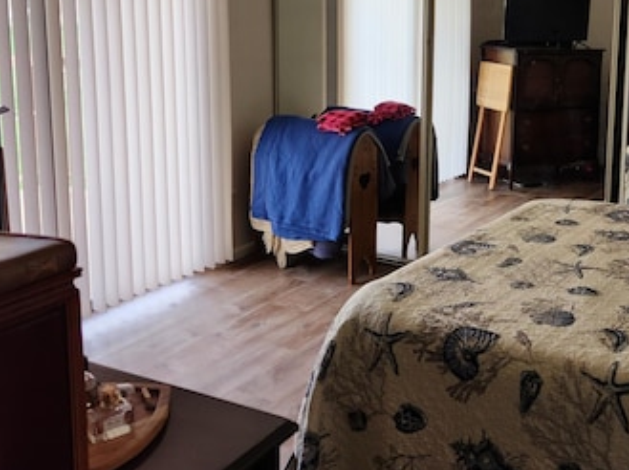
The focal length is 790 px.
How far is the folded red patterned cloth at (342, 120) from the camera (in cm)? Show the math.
Opposite edges: (316, 116), (367, 122)
Actual size: about 26.9 cm
Size in the image = sqrt((367 - 316)^2 + (122 - 116)^2) = 51 px
Depth = focal length * actual size / size in the image = 790 * 26.9 / 51 = 416.7 cm
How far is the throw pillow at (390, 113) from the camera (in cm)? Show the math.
Opposite edges: (369, 116), (415, 107)
Actual size: about 25.1 cm
Size in the image = sqrt((415 - 369)^2 + (116 - 107)^2) = 47 px
Depth = focal length * actual size / size in the image = 790 * 25.1 / 47 = 421.9 cm
